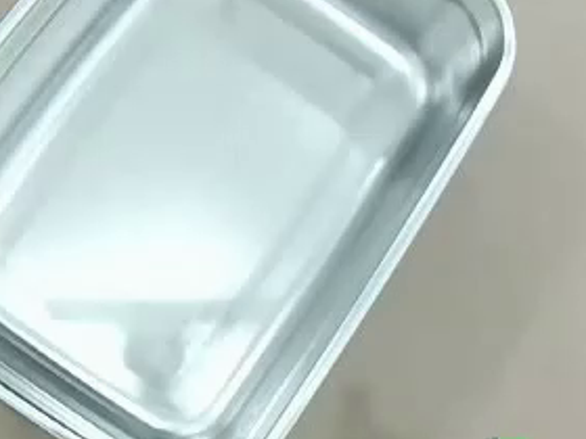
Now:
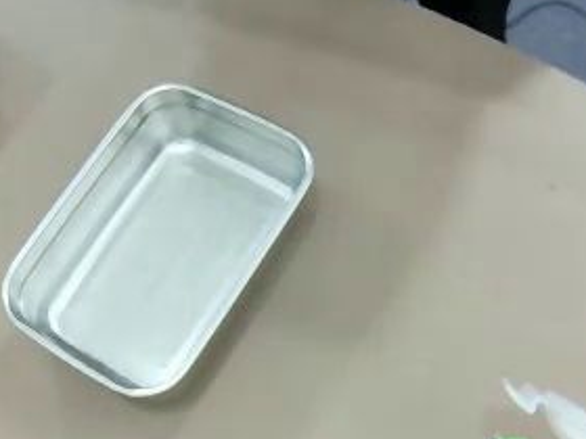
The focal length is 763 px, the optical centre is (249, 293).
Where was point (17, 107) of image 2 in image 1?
out of view
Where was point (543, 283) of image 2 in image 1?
out of view
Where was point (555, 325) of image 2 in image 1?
out of view
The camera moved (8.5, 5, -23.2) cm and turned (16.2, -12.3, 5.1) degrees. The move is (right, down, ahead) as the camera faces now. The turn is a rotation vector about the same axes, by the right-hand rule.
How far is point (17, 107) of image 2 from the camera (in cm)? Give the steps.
Match in image 1: out of view, so can't triangulate
Depth by eye ≈ 54.6 cm
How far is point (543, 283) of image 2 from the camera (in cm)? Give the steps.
Match in image 1: out of view, so can't triangulate
Depth by eye ≈ 45.8 cm
